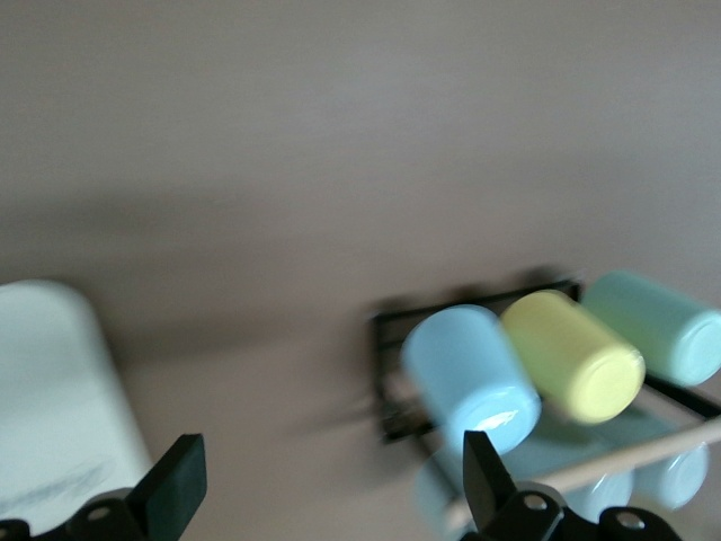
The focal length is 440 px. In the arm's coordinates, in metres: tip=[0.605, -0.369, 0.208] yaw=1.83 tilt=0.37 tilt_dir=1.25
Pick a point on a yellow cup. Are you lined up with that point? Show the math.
Yellow cup: at (581, 366)
Going straight down, the gripper lands at: (270, 280)
Error right in the image: about 0.180 m
Error up in the image: about -0.035 m
Image right, in the arm's axes = (cos(yaw), sin(yaw)) = (cos(1.83), sin(1.83)) = (-0.256, 0.967)
Image up, in the arm's axes = (-sin(yaw), cos(yaw)) = (-0.967, -0.256)
Move = error right * image right + error up * image up = 0.180 * (-0.256, 0.967) + (-0.035) * (-0.967, -0.256) = (-0.012, 0.183) m
New position = tip + move = (0.605, -0.369) + (-0.012, 0.183) = (0.593, -0.186) m
Distance to move = sqrt((-0.012)^2 + 0.183^2) = 0.183 m
Lined up (within 0.02 m)? 0.183 >= 0.02, so no
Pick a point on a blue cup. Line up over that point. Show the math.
Blue cup: at (459, 360)
Going straight down, the gripper lands at: (270, 280)
Error right in the image: about 0.106 m
Error up in the image: about -0.030 m
Image right, in the arm's axes = (cos(yaw), sin(yaw)) = (cos(1.83), sin(1.83)) = (-0.256, 0.967)
Image up, in the arm's axes = (-sin(yaw), cos(yaw)) = (-0.967, -0.256)
Move = error right * image right + error up * image up = 0.106 * (-0.256, 0.967) + (-0.030) * (-0.967, -0.256) = (0.002, 0.110) m
New position = tip + move = (0.605, -0.369) + (0.002, 0.110) = (0.607, -0.259) m
Distance to move = sqrt(0.002^2 + 0.110^2) = 0.110 m
Lined up to begin with (within 0.02 m)? 0.110 >= 0.02, so no
